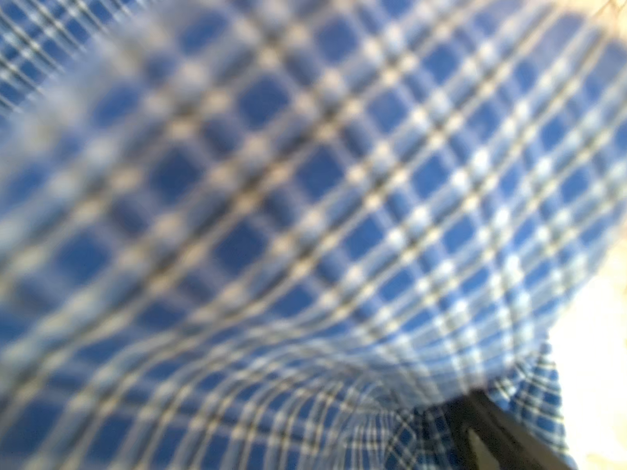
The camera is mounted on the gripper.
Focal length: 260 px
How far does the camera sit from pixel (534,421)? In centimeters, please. Looks like 7.3 cm.
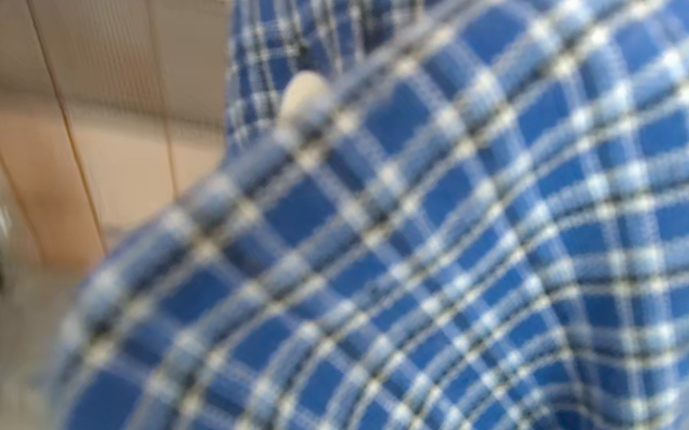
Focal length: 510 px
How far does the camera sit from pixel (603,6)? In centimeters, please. Looks like 4.6 cm.
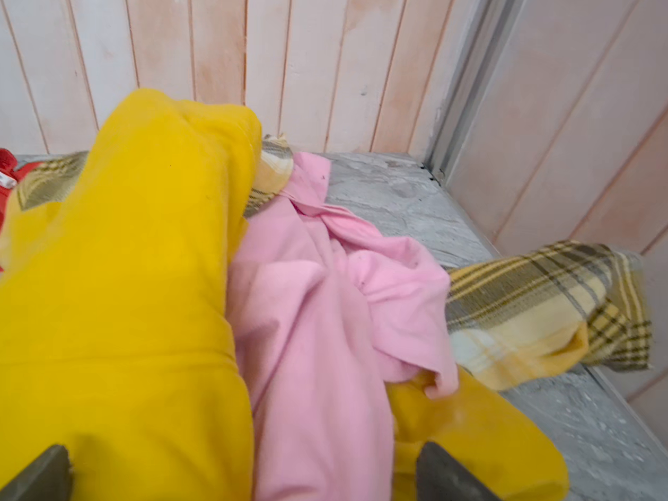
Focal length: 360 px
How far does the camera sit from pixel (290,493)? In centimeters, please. Looks like 11.7 cm.
